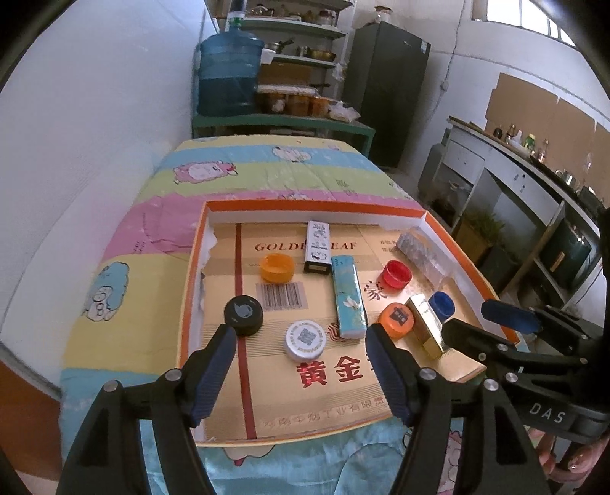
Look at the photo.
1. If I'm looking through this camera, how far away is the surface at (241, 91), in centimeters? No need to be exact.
74 centimeters
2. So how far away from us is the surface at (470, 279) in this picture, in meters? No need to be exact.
0.23 meters
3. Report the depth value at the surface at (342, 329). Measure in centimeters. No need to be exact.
17 centimeters
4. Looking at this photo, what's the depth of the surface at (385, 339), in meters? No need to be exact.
0.10 meters
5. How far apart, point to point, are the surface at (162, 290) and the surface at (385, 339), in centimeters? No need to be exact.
18 centimeters
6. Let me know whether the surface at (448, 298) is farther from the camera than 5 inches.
yes
